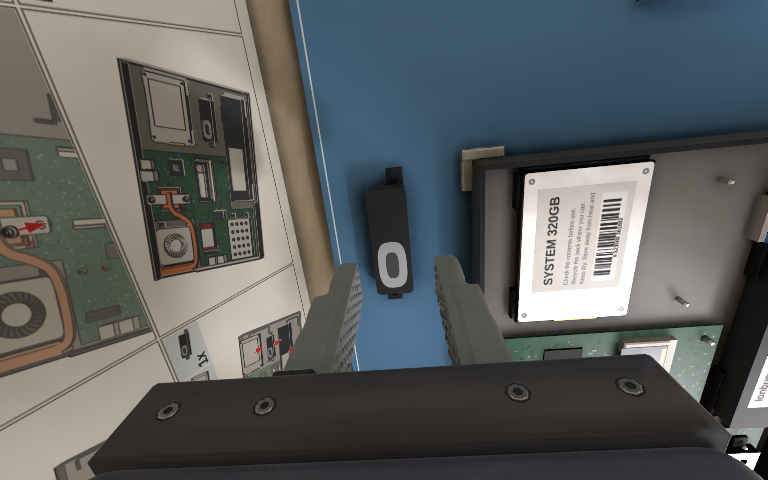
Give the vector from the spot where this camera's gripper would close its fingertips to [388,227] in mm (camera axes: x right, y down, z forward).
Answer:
(-4, -26, 41)

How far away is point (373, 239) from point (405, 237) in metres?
0.02

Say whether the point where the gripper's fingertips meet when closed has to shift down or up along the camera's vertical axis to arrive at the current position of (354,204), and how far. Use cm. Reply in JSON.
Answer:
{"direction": "up", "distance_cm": 4.0}

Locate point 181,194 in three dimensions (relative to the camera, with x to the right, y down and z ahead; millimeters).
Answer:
(-97, -22, 161)

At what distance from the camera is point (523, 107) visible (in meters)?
0.19

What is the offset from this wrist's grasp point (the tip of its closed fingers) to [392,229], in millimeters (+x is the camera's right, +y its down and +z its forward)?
(-1, -24, 41)

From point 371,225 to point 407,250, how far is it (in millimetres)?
27

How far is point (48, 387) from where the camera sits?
128 millimetres

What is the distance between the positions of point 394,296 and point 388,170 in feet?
0.28

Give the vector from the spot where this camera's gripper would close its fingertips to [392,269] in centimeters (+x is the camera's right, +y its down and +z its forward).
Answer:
(-0.1, 0.1, 5.0)

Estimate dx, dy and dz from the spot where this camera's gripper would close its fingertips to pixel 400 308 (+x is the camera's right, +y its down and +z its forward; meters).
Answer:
(0.005, 0.031, 0.076)

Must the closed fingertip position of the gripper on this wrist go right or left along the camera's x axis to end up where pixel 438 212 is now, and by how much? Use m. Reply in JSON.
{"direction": "right", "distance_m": 0.028}

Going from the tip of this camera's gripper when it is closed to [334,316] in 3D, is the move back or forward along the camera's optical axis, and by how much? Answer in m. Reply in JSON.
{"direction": "back", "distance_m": 0.044}

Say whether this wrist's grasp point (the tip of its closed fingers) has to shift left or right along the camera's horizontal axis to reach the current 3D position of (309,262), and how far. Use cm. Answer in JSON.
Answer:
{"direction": "left", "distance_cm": 6.0}

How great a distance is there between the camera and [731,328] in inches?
9.13

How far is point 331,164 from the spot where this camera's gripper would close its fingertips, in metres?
0.09

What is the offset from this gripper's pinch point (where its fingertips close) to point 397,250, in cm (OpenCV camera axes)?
(0.2, -1.2, 4.6)

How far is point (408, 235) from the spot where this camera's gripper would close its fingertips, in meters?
0.05

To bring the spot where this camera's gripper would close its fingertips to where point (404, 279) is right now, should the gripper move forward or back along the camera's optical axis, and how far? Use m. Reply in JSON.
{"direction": "forward", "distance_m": 0.053}

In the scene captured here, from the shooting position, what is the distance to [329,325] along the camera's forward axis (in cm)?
11.4
